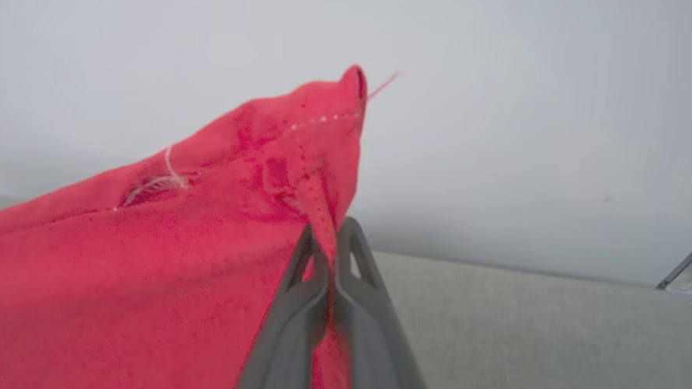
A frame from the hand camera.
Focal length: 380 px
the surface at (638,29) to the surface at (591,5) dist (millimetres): 36
